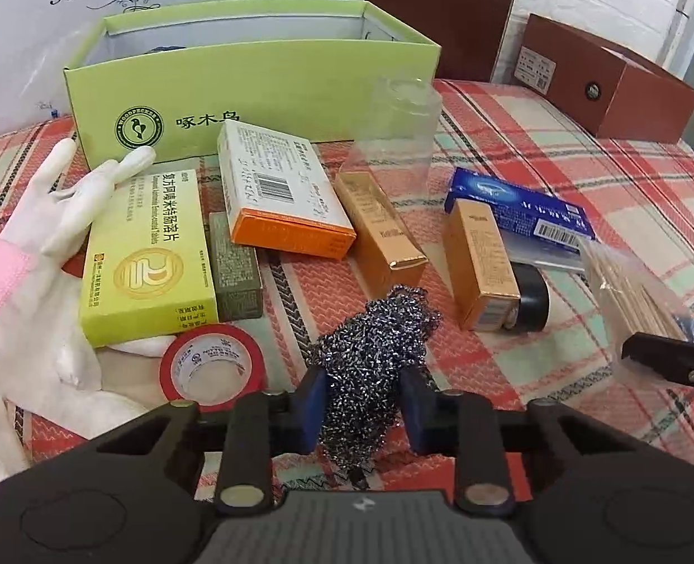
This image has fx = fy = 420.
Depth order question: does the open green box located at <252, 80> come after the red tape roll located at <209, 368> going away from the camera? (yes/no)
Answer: yes
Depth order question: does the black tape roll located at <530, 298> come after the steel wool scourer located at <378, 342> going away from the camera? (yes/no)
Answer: yes
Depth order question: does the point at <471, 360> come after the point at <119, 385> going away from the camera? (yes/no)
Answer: yes
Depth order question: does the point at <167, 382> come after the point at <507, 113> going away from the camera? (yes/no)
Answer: no
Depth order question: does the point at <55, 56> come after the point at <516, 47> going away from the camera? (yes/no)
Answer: no
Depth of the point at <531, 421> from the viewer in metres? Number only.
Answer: 0.089
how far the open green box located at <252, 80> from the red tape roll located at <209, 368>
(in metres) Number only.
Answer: 0.196
